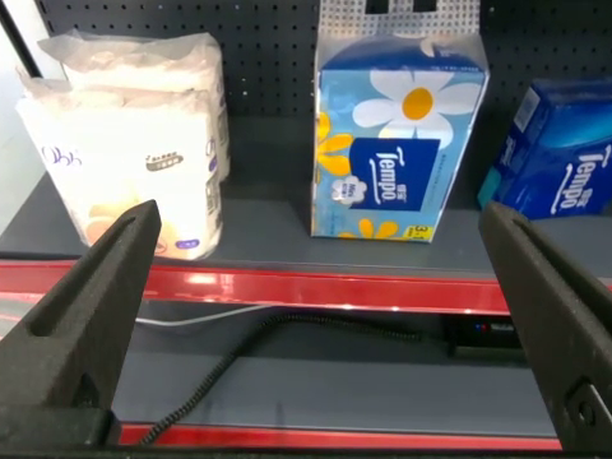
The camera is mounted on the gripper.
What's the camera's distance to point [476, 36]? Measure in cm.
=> 35.5 centimeters
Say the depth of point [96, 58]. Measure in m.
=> 0.413 meters
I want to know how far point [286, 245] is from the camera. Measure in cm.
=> 46.4 centimeters
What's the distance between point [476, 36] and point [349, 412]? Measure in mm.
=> 610 millimeters
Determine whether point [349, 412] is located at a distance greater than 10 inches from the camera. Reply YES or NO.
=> YES
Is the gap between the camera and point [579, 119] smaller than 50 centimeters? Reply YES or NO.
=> YES
